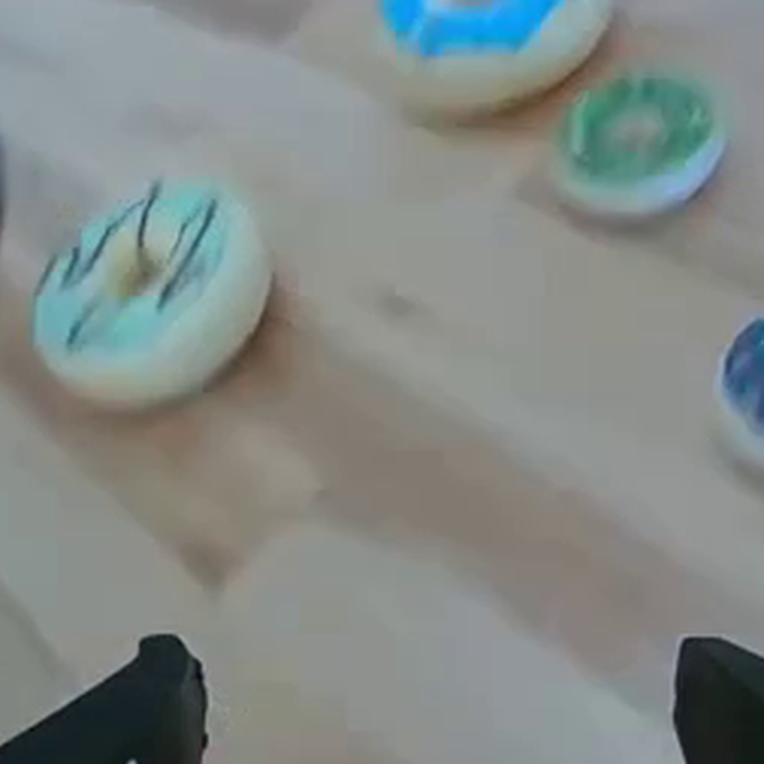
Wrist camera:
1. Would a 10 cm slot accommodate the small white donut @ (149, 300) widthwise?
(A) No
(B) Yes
(B)
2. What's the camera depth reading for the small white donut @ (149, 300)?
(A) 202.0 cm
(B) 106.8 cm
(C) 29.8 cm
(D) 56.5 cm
(C)
